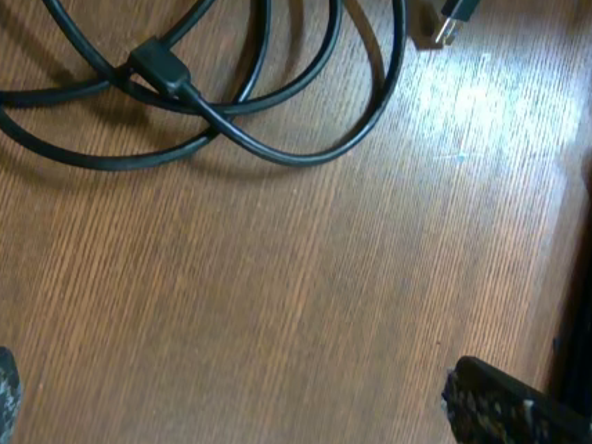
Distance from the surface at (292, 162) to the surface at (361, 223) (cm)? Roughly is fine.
5
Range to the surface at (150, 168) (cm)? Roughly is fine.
19
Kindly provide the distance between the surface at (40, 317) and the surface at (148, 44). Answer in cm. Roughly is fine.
12
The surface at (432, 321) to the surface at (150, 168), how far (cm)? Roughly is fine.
16
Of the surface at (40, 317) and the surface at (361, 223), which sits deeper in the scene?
surface at (361, 223)
